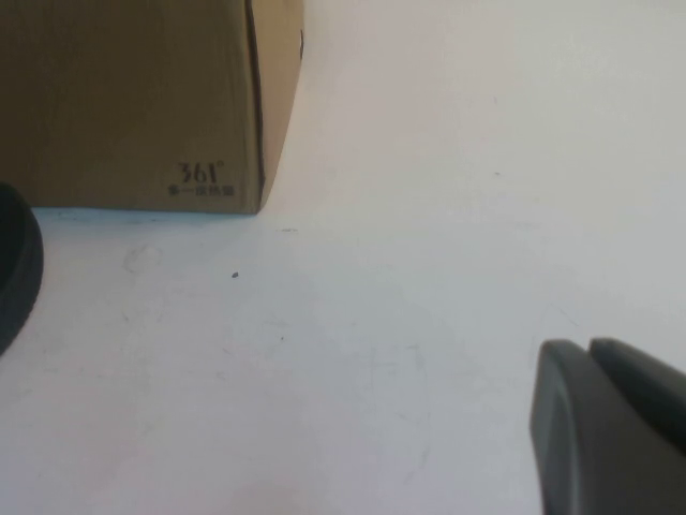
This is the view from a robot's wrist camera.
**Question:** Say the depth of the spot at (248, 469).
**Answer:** Approximately 25.6 cm

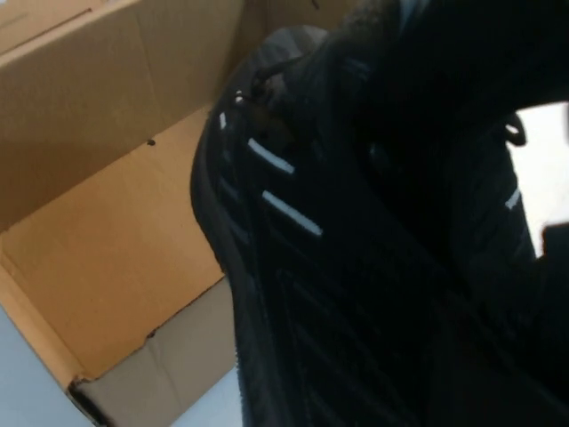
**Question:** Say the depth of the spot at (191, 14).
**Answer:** Approximately 42.5 cm

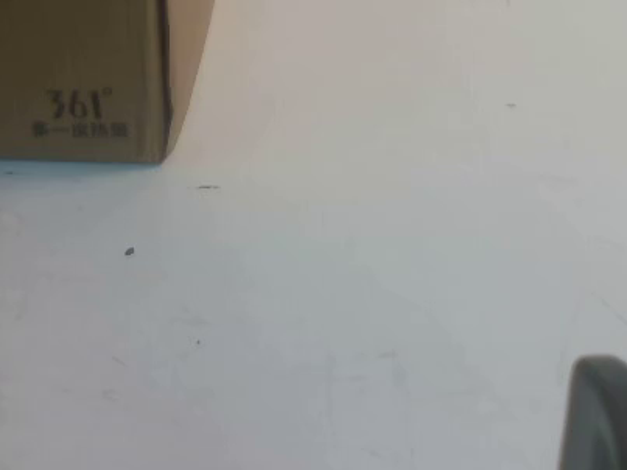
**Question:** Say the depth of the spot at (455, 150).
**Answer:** Approximately 40.2 cm

